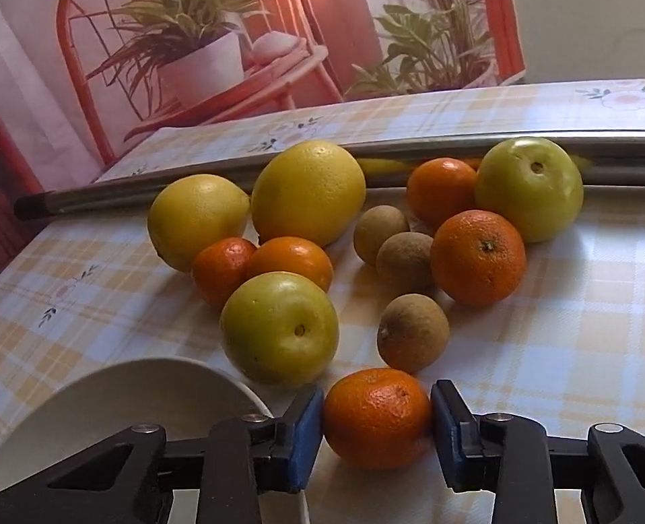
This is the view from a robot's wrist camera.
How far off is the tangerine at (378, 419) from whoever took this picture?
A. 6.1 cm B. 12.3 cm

B. 12.3 cm

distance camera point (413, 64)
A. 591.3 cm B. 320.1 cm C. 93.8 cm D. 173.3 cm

C. 93.8 cm

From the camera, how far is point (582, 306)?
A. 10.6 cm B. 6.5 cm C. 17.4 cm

C. 17.4 cm

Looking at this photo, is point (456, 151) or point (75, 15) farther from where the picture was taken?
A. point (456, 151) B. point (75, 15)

B. point (75, 15)

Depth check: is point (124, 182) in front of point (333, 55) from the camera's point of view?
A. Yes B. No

A. Yes

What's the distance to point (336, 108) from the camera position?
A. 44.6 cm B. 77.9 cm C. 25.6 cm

A. 44.6 cm

